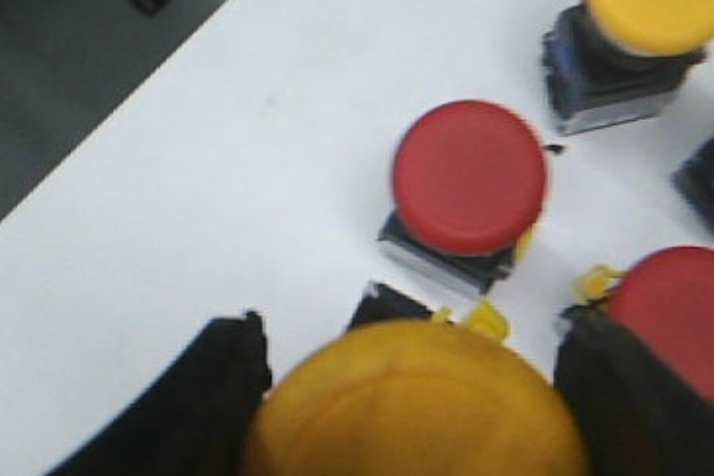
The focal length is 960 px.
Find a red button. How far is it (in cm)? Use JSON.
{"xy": [470, 163], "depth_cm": 22.6}
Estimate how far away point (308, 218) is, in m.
0.299
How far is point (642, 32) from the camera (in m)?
0.236
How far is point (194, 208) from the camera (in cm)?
29.9
